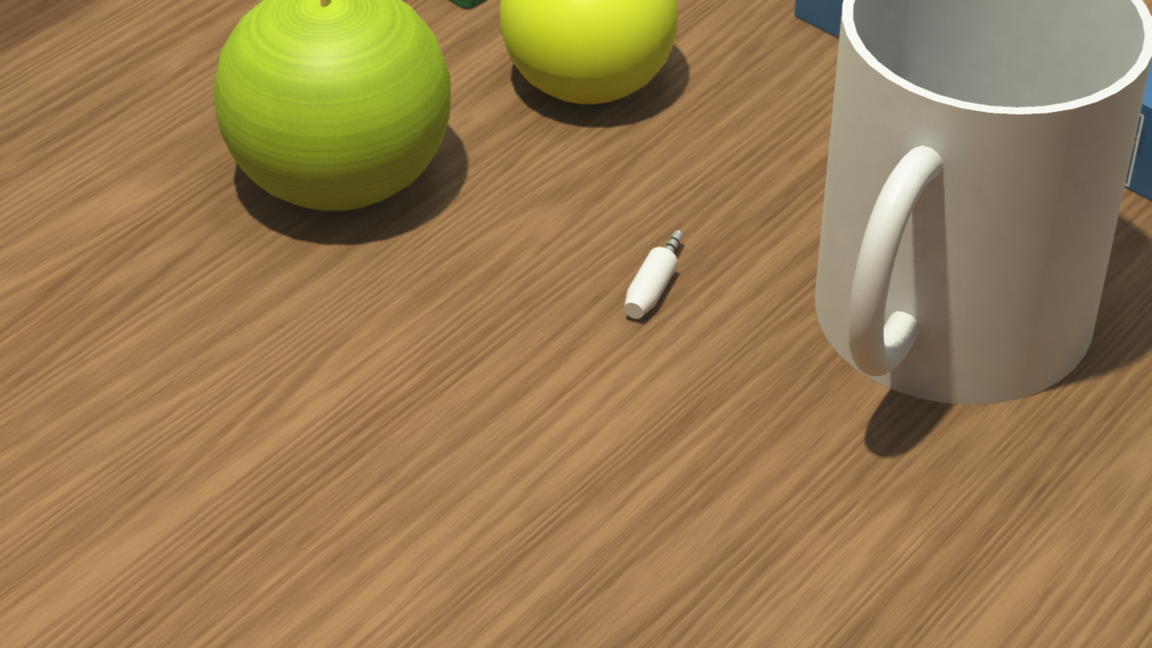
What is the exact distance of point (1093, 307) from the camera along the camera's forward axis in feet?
2.175

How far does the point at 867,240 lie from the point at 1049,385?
0.107m

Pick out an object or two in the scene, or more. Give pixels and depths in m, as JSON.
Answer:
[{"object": "mug", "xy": [976, 188], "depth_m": 0.607}]

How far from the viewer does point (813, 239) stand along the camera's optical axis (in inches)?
28.34

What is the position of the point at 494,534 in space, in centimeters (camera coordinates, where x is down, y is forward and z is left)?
(6.0, 62.5, 2.3)

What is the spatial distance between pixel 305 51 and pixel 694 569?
205 millimetres

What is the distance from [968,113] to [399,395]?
0.193m

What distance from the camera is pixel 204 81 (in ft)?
2.576

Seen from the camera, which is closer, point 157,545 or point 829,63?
point 157,545

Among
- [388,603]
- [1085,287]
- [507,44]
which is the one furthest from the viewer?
[507,44]

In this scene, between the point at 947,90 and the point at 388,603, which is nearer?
the point at 388,603

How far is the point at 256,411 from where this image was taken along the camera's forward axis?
66.2 cm

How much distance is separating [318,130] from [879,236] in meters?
0.190

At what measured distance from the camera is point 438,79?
70.5 centimetres

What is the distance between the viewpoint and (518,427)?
0.657 m

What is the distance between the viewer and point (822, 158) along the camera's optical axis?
0.751m

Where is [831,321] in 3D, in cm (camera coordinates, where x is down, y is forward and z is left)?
(-0.1, 67.8, -7.9)

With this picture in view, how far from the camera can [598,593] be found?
1.997 ft
